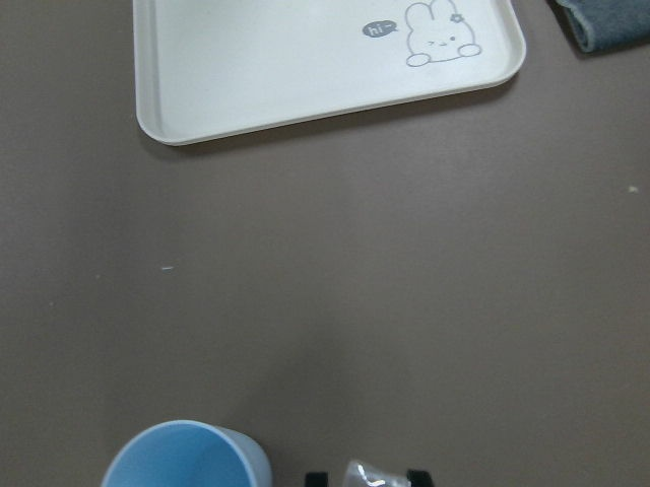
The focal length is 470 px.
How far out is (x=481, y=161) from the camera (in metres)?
0.346

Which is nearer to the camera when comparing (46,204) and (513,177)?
(513,177)

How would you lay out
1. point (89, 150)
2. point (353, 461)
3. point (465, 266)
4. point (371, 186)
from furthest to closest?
point (89, 150) > point (371, 186) > point (465, 266) > point (353, 461)

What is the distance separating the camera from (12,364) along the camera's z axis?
32.8 cm

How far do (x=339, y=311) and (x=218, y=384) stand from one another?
93 millimetres

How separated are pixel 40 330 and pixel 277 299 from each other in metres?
0.172

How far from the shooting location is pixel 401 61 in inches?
14.85

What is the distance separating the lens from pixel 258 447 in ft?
0.929

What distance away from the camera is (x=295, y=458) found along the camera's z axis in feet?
0.961

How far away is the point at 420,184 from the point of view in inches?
13.55

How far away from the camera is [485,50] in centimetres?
37.4

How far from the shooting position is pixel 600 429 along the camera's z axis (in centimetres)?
28.3

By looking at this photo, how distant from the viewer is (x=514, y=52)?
36.9cm

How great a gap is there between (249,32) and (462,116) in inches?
7.61

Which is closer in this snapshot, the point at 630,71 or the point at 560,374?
the point at 560,374

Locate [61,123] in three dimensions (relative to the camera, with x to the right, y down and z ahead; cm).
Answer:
(-22.1, -9.9, 39.0)

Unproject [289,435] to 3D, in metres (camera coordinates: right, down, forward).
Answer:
(-0.023, 0.123, 0.297)

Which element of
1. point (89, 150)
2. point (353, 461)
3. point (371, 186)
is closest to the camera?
point (353, 461)

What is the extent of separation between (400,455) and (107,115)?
13.49 inches

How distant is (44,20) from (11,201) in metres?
0.181

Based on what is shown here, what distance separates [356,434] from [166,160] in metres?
0.247

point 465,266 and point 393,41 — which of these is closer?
point 465,266

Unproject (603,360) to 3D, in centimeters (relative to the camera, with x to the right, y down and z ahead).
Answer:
(17.5, 7.5, 29.5)
